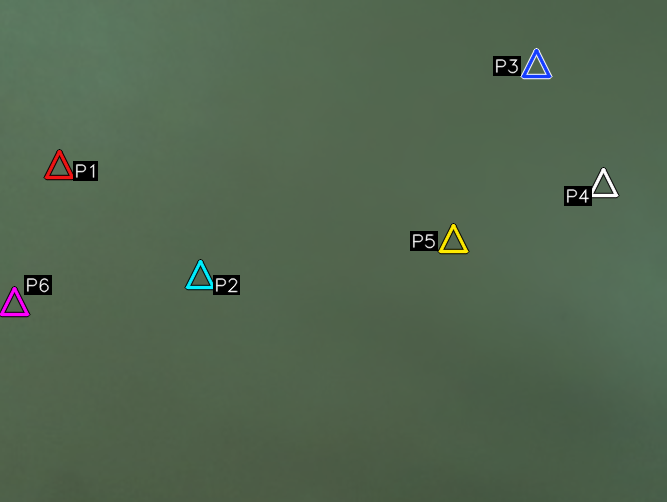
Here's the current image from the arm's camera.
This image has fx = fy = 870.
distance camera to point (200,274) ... 21.9 in.
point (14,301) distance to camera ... 21.7 in.
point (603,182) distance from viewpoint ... 22.3 in.
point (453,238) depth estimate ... 22.2 in.
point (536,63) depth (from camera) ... 21.9 in.
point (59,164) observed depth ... 21.4 in.
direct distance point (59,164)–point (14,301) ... 3.7 in.
